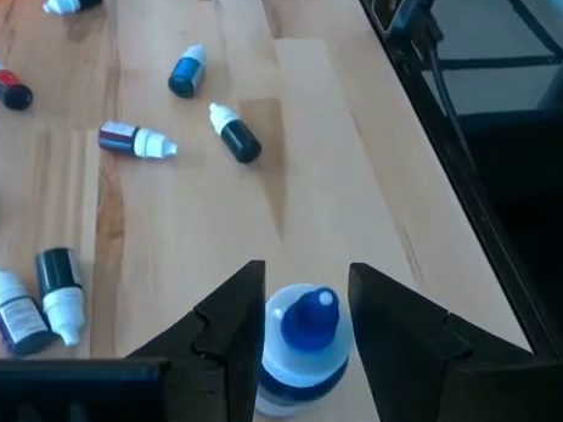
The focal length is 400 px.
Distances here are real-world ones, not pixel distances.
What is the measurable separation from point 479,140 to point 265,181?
6.54 inches

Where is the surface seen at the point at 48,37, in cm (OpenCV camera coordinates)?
(-18.3, -13.7, 30.5)

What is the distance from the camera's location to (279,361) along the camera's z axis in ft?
0.341

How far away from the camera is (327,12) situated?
36.1 centimetres

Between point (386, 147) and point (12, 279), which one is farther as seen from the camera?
point (386, 147)

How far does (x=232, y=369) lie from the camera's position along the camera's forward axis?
0.061 meters

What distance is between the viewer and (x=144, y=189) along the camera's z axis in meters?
0.241

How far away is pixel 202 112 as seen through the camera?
0.279m

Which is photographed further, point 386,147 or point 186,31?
point 186,31

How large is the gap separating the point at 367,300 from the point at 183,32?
1.007 ft

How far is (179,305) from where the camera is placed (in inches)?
8.06

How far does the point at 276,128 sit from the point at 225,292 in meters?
0.211

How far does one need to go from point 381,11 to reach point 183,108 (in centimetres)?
19.1

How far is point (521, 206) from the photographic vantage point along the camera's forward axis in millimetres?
265

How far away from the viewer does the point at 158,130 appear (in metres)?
0.266

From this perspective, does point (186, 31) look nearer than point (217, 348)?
No

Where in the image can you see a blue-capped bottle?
(303, 344)

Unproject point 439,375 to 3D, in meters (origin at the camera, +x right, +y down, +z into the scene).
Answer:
(0.025, 0.026, 0.062)
